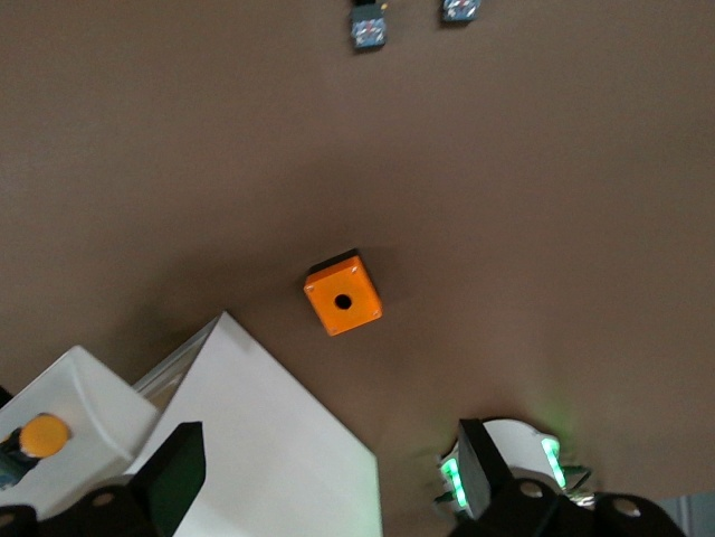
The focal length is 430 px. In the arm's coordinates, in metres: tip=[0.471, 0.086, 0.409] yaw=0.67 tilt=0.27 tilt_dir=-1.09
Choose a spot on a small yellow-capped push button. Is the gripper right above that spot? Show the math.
Small yellow-capped push button: pixel (46, 435)
Spot straight below the gripper: (364, 194)
Offset right in the picture ≈ -0.292 m
Offset up in the picture ≈ -0.176 m
Picture right, in the arm's axes = (cos(yaw), sin(yaw)) = (cos(0.67), sin(0.67)) = (0.784, 0.621)
Picture up, in the arm's axes = (-sin(yaw), cos(yaw)) = (-0.621, 0.784)
Move = offset right · picture right + offset up · picture up = -0.292 · (0.784, 0.621) + (-0.176) · (-0.621, 0.784) = (-0.120, -0.319) m
Target = tip + move = (0.471, 0.086) + (-0.120, -0.319) = (0.351, -0.233) m
Length of the move = √((-0.120)² + (-0.319)²) = 0.341 m
Lined up (within 0.02 m)? 0.341 ≥ 0.02, so no
